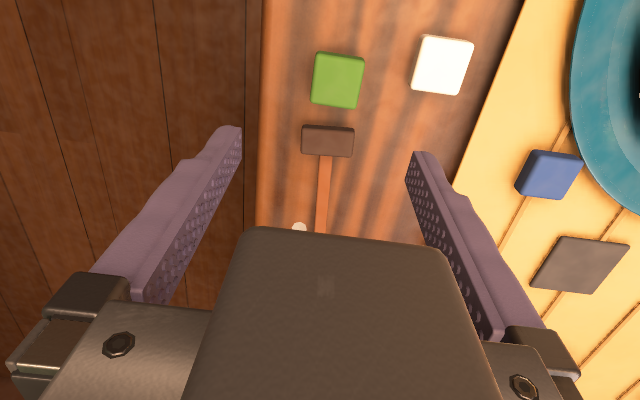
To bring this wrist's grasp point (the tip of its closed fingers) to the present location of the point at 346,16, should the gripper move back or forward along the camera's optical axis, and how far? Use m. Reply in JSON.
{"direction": "forward", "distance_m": 0.196}

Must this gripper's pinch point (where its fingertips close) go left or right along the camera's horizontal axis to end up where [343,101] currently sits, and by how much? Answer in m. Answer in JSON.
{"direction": "right", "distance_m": 0.024}

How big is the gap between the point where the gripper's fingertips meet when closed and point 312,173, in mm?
301

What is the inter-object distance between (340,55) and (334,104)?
0.052 metres

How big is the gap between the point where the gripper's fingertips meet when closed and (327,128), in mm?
255

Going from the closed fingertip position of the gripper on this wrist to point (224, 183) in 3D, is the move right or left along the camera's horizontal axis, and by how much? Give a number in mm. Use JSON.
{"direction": "left", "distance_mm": 42}

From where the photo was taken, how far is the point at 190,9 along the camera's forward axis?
1042mm

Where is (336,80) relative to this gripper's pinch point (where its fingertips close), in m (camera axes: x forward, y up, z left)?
(0.209, 0.108, -0.015)

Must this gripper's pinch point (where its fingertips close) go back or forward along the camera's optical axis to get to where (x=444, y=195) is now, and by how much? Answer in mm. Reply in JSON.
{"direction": "back", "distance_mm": 38}

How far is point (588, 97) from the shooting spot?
14.41 inches

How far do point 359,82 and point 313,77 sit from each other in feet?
0.166

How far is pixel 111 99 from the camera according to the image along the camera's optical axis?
47.39 inches

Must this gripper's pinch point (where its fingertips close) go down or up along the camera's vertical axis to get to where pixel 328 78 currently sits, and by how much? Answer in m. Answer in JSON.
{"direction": "up", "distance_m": 0.110}

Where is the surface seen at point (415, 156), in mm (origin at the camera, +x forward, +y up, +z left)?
(159, 20, -44)

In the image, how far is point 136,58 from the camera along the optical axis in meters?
1.126

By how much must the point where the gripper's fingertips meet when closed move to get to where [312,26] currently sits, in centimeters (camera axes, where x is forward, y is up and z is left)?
(20.3, 16.4, 1.1)

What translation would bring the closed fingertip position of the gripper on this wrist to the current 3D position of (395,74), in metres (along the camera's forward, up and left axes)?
(0.226, 0.121, -0.083)

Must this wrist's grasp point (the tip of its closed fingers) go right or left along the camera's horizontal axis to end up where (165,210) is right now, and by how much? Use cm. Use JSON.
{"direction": "left", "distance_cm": 4.8}

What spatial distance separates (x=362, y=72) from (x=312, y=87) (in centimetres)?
5.7

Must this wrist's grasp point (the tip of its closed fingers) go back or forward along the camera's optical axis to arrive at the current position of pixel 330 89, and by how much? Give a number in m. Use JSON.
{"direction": "forward", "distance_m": 0.215}
